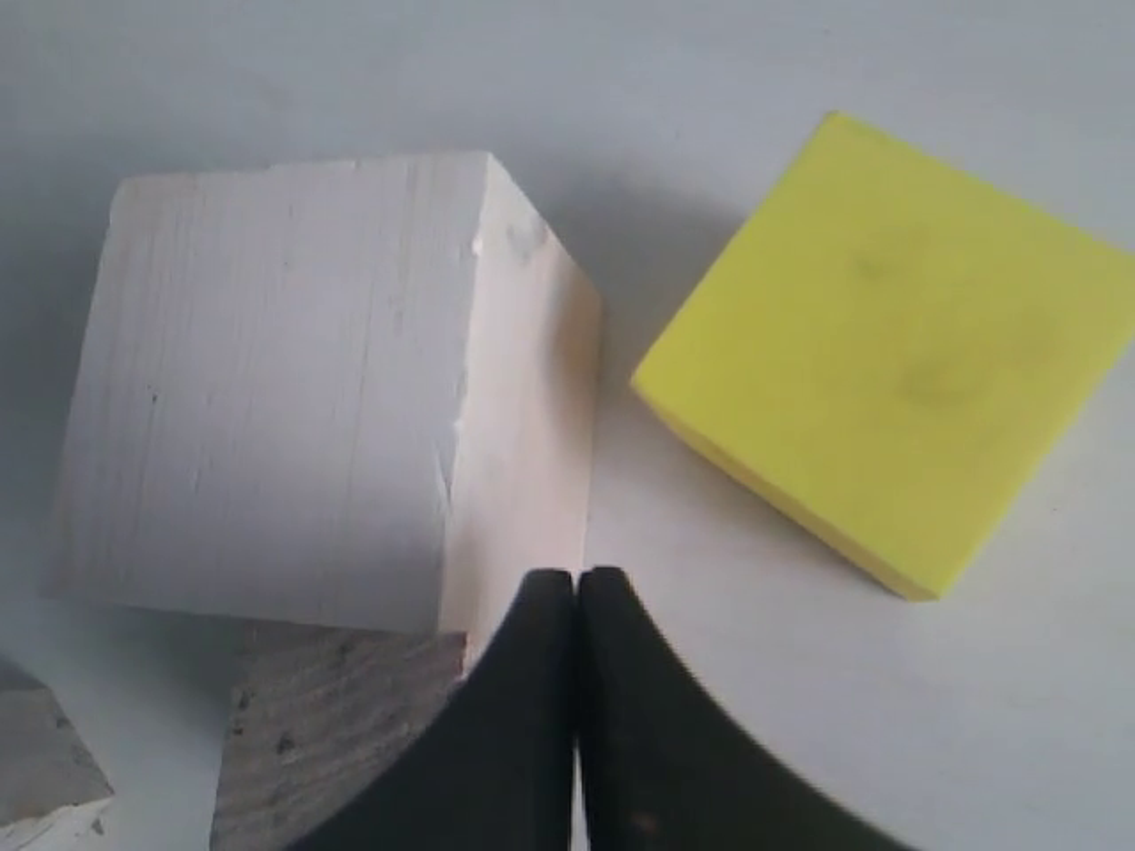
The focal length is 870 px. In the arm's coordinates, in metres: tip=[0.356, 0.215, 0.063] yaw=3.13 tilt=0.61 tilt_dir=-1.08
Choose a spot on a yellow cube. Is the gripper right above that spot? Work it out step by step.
Yellow cube: at (892, 341)
Where the gripper would land: (682, 599)
Offset right in the picture ~ 0.044 m
Offset up in the picture ~ 0.046 m
Picture right, in the arm's axes = (cos(yaw), sin(yaw)) = (cos(3.13), sin(3.13)) = (-1.000, 0.012)
Picture up, in the arm's axes = (-sin(yaw), cos(yaw)) = (-0.012, -1.000)
Move = offset right * picture right + offset up * picture up = 0.044 * (-1.000, 0.012) + 0.046 * (-0.012, -1.000) = (-0.045, -0.045) m
Target = tip + move = (0.356, 0.215) + (-0.045, -0.045) = (0.311, 0.170) m
Distance to move = sqrt((-0.045)**2 + (-0.045)**2) = 0.064 m
Lined up (within 0.02 m)? 0.064 >= 0.02, so no
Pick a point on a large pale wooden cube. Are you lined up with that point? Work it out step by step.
Large pale wooden cube: at (328, 429)
Where the gripper would land: (682, 599)
Offset right in the picture ~ -0.044 m
Offset up in the picture ~ 0.030 m
Picture right, in the arm's axes = (cos(yaw), sin(yaw)) = (cos(3.13), sin(3.13)) = (-1.000, 0.012)
Picture up, in the arm's axes = (-sin(yaw), cos(yaw)) = (-0.012, -1.000)
Move = offset right * picture right + offset up * picture up = -0.044 * (-1.000, 0.012) + 0.030 * (-0.012, -1.000) = (0.044, -0.031) m
Target = tip + move = (0.356, 0.215) + (0.044, -0.031) = (0.400, 0.184) m
Distance to move = sqrt(0.044**2 + (-0.031)**2) = 0.054 m
Lined up (within 0.02 m)? 0.054 >= 0.02, so no
